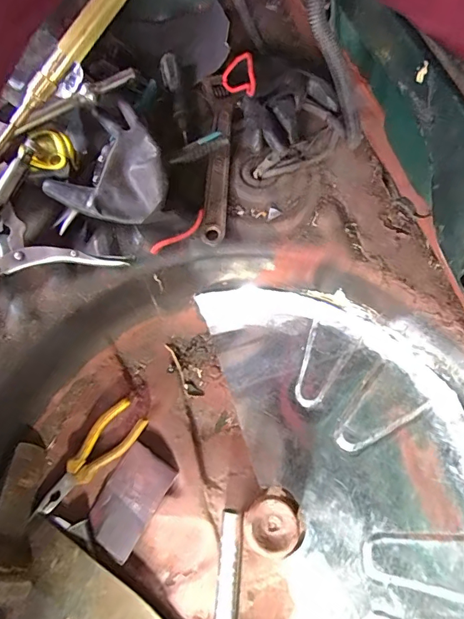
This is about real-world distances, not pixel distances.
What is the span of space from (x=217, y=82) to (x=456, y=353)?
45.1cm

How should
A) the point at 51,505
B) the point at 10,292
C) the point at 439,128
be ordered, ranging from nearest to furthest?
the point at 439,128 → the point at 10,292 → the point at 51,505

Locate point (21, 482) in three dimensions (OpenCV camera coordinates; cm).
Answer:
(-24.9, 20.3, 52.1)

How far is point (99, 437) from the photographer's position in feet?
1.840

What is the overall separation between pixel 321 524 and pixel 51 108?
0.578 meters

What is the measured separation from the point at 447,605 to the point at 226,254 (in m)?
0.452

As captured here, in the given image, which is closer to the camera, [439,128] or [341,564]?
[439,128]

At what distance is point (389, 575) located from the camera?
507 millimetres

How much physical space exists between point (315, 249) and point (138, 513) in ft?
1.227

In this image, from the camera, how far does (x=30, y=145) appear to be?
0.478 metres

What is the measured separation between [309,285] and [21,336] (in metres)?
0.352

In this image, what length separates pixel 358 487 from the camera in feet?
1.748

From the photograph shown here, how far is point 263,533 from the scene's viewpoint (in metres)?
0.475

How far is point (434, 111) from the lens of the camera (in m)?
0.294

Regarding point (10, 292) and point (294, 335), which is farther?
point (294, 335)

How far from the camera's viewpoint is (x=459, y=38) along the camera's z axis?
27.3 centimetres

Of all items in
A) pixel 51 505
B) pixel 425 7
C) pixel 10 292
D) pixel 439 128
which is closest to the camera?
pixel 425 7

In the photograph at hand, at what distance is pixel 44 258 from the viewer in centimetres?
47.3

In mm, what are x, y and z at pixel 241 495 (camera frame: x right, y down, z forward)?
(11, 216, 528)

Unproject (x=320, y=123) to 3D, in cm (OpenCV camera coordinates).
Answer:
(11.6, -24.5, 56.0)

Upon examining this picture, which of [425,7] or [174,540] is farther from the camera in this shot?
[174,540]

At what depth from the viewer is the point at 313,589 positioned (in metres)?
0.505

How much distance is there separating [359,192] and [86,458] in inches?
18.62
